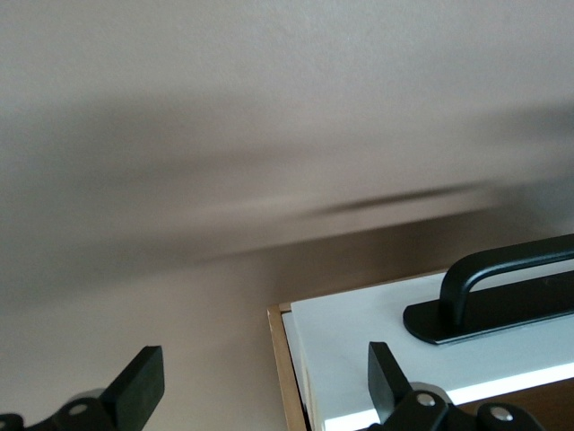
Prompt: In the approach direction, what's the distance between the fingertips and the handle at x=503, y=286? (in meters) Tell me briefly.
Response: 0.084 meters forward.

Prompt: Checking alignment with the handle at x=503, y=286: does the arm go left or right? Tell me briefly.
Response: Easy: right.

Prompt: For alignment with the handle at x=503, y=286, how much vertical motion in the tool frame does the gripper need? (in meters) Tell me briefly.
Response: Approximately 0.007 meters up.

